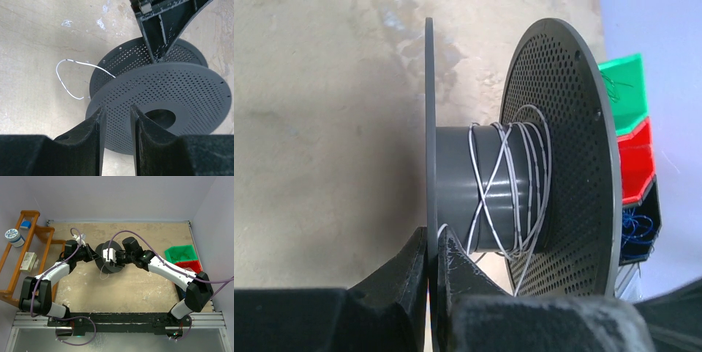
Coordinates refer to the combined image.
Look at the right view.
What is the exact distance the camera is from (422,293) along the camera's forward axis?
3.56 inches

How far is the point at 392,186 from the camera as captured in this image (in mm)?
275

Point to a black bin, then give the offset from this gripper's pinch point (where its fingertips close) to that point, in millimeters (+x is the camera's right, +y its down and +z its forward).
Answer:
(643,224), offset (375, 72, 512)

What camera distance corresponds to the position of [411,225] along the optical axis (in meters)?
0.289

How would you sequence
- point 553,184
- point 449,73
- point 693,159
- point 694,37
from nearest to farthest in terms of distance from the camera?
point 553,184 < point 449,73 < point 694,37 < point 693,159

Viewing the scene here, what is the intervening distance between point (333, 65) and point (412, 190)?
0.124 metres

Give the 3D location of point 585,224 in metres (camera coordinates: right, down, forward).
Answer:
(0.048, 0.019, 0.129)

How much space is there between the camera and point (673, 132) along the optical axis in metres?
0.685

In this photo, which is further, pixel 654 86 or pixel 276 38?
pixel 654 86

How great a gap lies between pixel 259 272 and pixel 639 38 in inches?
30.93

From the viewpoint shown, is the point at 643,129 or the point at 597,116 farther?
the point at 643,129

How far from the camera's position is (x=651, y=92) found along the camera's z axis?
694 mm

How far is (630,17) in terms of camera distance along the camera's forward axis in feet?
2.256

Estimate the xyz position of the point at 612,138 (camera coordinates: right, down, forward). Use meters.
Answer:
(0.052, -0.013, 0.115)

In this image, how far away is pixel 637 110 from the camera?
61.0 cm

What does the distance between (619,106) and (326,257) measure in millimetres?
584

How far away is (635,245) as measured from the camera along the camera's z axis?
61.9cm

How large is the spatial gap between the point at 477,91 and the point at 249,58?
23.0cm

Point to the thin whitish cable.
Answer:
[511,184]
